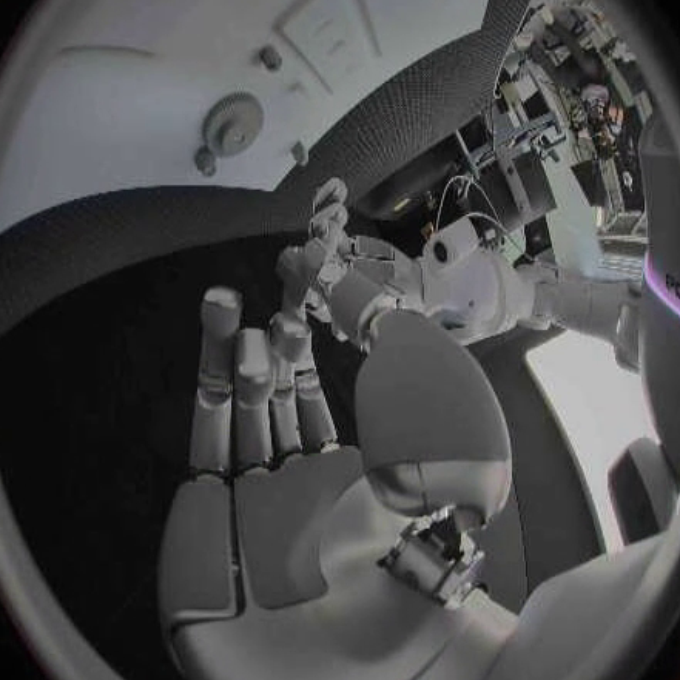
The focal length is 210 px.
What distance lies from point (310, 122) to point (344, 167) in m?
0.206

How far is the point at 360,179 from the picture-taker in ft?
1.672

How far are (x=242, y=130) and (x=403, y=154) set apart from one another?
518mm

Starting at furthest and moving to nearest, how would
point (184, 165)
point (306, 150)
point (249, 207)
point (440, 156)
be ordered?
point (440, 156)
point (249, 207)
point (306, 150)
point (184, 165)

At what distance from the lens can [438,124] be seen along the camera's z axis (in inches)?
14.97

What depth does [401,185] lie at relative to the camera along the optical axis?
1.261 meters

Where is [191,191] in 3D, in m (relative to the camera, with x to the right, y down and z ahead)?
(-0.179, -0.141, 0.185)

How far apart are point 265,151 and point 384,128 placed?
0.827 ft

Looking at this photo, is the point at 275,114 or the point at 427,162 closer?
the point at 275,114

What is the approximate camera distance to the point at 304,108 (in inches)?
7.03

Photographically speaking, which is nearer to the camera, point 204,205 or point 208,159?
point 208,159

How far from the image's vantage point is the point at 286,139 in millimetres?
212

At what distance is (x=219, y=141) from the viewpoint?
13.7 centimetres

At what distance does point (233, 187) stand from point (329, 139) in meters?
0.162

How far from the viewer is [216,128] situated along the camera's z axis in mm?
125

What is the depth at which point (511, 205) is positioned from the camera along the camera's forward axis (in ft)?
2.885

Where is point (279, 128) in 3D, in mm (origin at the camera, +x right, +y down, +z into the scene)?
(-71, -199, 188)

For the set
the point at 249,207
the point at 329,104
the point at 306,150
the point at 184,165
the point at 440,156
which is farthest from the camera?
the point at 440,156

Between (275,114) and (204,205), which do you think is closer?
(275,114)

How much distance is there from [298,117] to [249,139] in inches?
2.99

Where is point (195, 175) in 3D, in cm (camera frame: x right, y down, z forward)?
(-15.9, -14.3, 16.3)

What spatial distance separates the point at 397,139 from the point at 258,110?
38.1cm

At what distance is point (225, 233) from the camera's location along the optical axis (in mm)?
325
